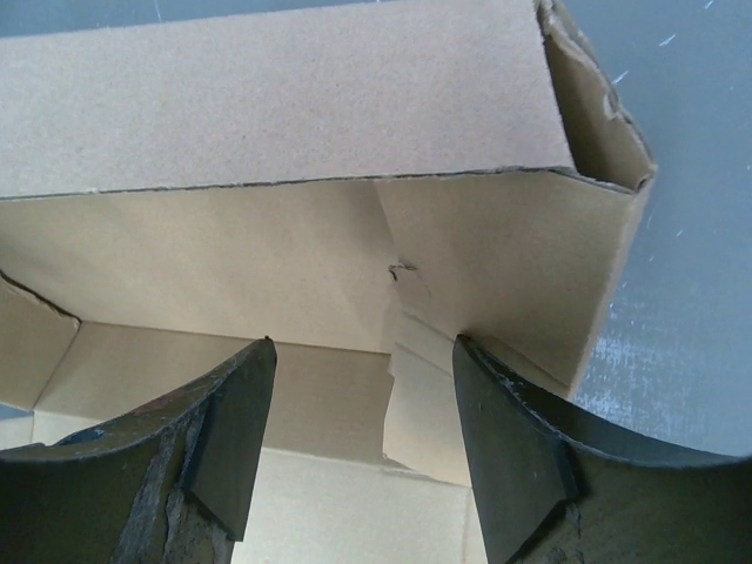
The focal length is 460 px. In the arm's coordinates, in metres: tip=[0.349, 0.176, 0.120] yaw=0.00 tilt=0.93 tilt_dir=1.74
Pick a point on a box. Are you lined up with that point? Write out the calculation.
Box: pixel (282, 106)
Going straight down, the gripper lands at: (406, 332)
Offset right in the picture ≈ -0.013 m
Offset up in the picture ≈ 0.065 m
Picture right, in the arm's axes = (cos(yaw), sin(yaw)) = (cos(0.00), sin(0.00)) = (1.000, 0.000)
Picture up, in the arm's axes = (-sin(yaw), cos(yaw)) = (0.000, 1.000)
Move = offset right × picture right + offset up × picture up = -0.013 × (1.000, 0.000) + 0.065 × (0.000, 1.000) = (-0.013, 0.065) m
Target = tip + move = (0.349, 0.176) + (-0.013, 0.065) = (0.336, 0.241) m
Distance to move = √((-0.013)² + 0.065²) = 0.066 m
Lined up (within 0.02 m)? 0.066 ≥ 0.02, so no
